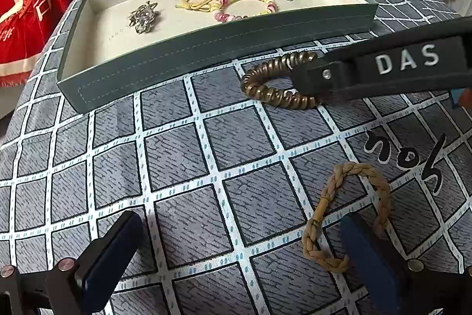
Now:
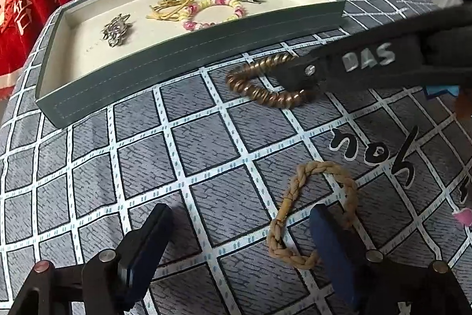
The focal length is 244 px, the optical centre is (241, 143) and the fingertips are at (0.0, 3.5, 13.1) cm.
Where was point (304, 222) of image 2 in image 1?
[338, 224]
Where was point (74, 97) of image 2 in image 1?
[99, 81]
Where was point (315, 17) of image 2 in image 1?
[347, 18]
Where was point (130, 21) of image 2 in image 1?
[158, 9]
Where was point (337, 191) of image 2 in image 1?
[371, 194]
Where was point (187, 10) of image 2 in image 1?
[218, 1]
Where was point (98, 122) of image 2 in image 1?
[123, 108]
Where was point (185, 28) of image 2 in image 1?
[216, 19]
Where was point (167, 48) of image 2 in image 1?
[198, 38]
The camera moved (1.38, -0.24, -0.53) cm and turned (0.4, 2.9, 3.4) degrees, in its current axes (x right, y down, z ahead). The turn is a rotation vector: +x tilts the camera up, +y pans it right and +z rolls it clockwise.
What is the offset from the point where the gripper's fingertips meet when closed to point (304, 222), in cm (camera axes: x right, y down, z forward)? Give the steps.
Same point in image 1: (338, 224)
Lens distortion: too large to triangulate
Depth: about 12.1 cm
Right of the camera: about 3.3 cm
Down from the camera: about 4.1 cm
From the fingertips = (right, down, depth) - fingertips = (3.3, 4.1, 12.1) - (0.0, 3.5, 13.1) = (3.3, 0.6, -1.0) cm
Between the fingers? maybe
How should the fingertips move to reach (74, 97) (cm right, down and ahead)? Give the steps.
Same point in image 1: (99, 81)
Lens distortion: too large to triangulate
Depth: about 14.3 cm
Right of the camera: about -12.0 cm
Down from the camera: about -3.4 cm
From the fingertips = (right, down, depth) - fingertips = (-12.0, -3.4, 14.3) - (0.0, 3.5, 13.1) = (-12.0, -6.9, 1.2) cm
Between the fingers? no
